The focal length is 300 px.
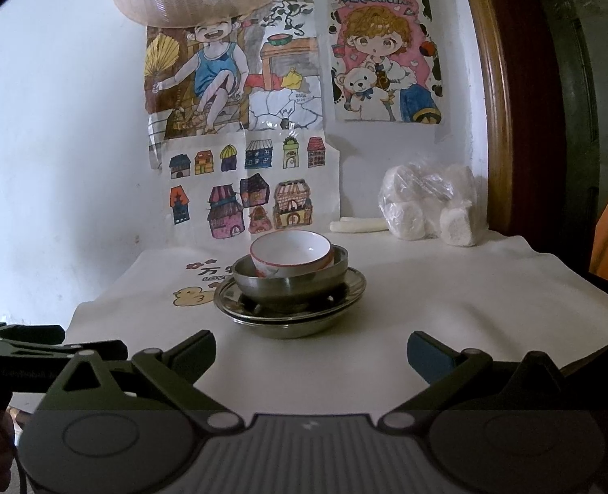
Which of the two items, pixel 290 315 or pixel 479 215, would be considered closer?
pixel 290 315

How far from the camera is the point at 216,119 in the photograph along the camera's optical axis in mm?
556

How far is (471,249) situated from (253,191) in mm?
437

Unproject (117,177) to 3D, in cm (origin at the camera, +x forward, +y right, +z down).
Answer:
(56.2, -41.3, -15.7)

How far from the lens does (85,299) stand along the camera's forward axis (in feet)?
2.062

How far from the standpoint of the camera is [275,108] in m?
0.563

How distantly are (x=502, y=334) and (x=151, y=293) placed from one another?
1.478ft

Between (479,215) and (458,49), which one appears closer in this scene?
(479,215)

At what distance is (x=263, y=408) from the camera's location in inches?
7.76

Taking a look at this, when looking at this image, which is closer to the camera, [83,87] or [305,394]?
[305,394]

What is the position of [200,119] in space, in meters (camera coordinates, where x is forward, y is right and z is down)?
(0.553, -0.212, -0.263)

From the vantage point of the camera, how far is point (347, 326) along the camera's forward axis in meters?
0.297

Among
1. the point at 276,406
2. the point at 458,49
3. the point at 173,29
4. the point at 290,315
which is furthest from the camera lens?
the point at 458,49

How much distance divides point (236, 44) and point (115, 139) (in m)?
0.328

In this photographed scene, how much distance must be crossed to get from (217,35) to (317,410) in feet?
2.195

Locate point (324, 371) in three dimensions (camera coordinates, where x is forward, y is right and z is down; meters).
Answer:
(0.233, 0.017, 0.103)

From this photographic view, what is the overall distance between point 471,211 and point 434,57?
1.278ft

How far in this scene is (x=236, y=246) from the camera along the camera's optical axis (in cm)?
58.7

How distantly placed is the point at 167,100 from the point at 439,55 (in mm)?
615

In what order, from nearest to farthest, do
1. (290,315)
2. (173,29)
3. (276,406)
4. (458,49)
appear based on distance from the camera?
(276,406), (290,315), (173,29), (458,49)

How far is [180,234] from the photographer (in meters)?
0.614

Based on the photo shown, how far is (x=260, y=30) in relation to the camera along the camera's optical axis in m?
0.506

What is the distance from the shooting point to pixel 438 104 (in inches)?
22.99
